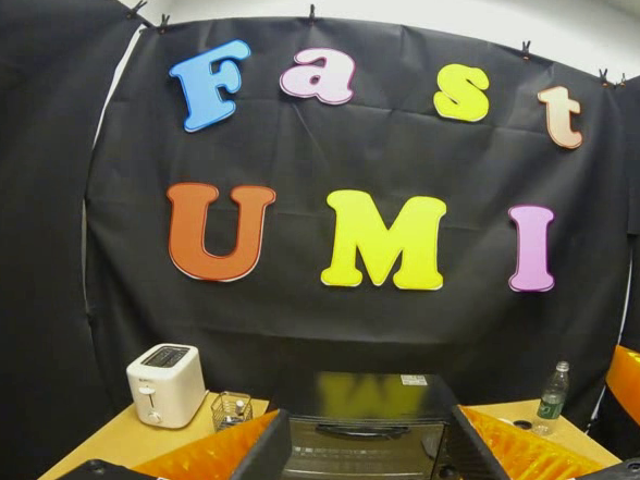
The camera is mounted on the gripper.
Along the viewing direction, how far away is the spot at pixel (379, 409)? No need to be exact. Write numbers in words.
Forty-two centimetres.
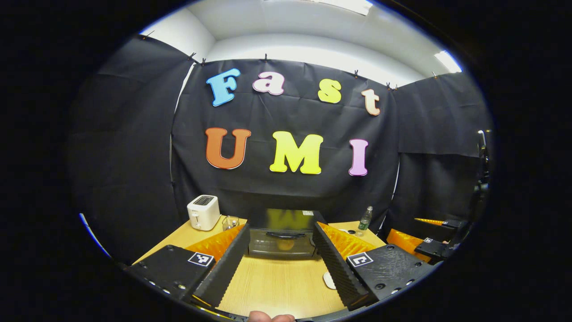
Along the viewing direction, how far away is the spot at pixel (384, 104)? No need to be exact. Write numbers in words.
Eighty-three centimetres.
